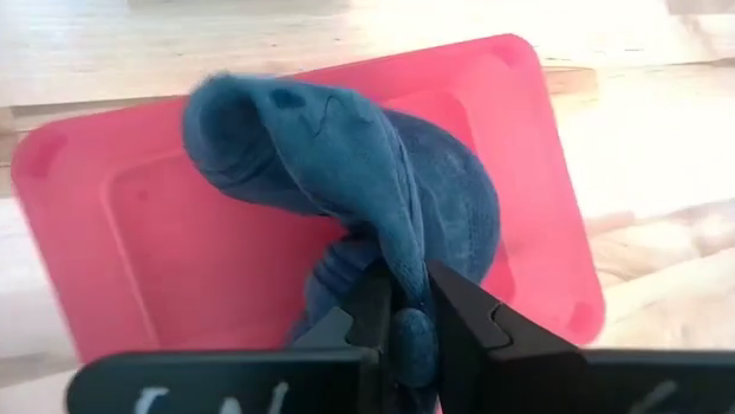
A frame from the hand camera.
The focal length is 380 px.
The blue hat at (x=348, y=172) or the red tray at (x=123, y=244): which one is farther away from the camera? Answer in a sentence.
That's the red tray.
Looking at this photo, what's the depth of the point at (x=704, y=13) (meters)? Tell me briefly.
Somewhere near 0.388 m.
How much farther into the scene does the point at (x=728, y=123) lie than the point at (x=90, y=94) (meters)? Tell me briefly.
About 0.190 m further away.
Say the depth of the point at (x=290, y=323). Answer in meters. Tell me briefly.
Close to 0.242 m.
Is the point at (x=20, y=370) nearer to the point the photo was taken from than the point at (x=648, y=345)?
Yes
Please compute the straight-line distance between the red tray at (x=123, y=244) and the blue hat at (x=348, y=172). Answer in meters. Tell me briefly.
Roughly 0.174 m.
